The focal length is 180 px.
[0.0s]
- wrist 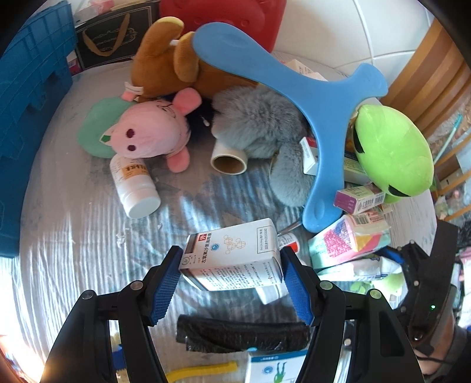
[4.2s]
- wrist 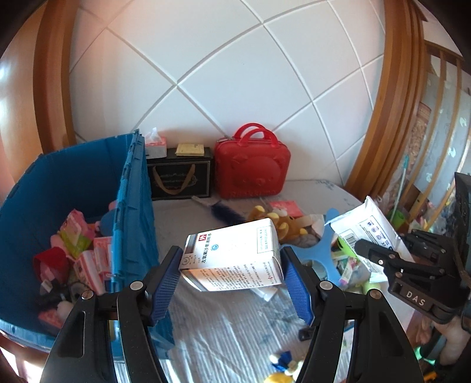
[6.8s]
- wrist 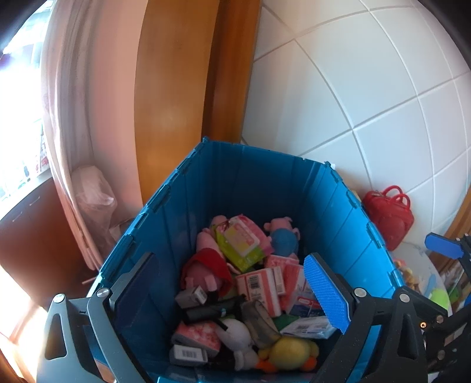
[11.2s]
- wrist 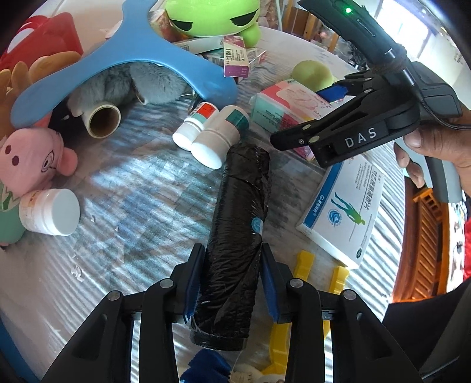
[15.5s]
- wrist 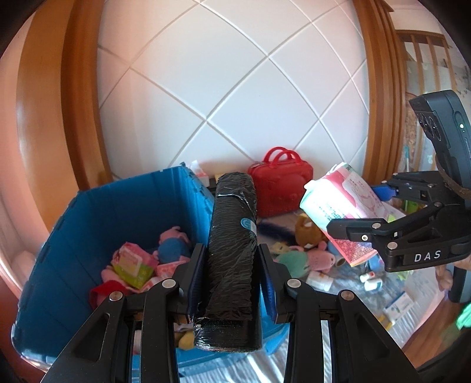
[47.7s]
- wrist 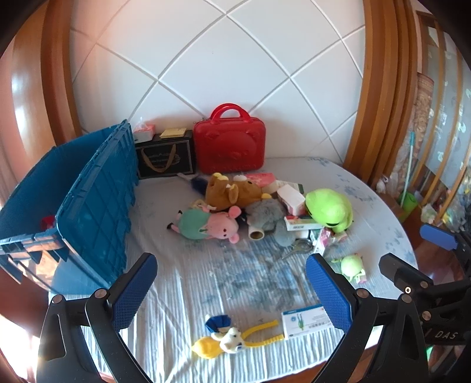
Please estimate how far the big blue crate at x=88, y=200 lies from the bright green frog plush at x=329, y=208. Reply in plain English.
It comes to 54.8 cm.
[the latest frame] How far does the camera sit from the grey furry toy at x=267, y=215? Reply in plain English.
Around 49.6 cm.
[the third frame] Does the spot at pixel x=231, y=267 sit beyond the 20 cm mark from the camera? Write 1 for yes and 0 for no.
1
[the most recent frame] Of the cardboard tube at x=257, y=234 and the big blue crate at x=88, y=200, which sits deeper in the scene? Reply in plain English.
The cardboard tube is farther.
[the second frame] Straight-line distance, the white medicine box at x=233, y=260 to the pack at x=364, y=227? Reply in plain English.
About 14.1 cm.
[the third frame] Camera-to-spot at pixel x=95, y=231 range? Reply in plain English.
Estimated at 90.9 cm.
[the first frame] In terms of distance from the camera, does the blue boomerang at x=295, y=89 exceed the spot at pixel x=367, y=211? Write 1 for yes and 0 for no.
0
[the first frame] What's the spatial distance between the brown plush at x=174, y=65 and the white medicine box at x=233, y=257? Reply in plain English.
That's roughly 18.8 cm.
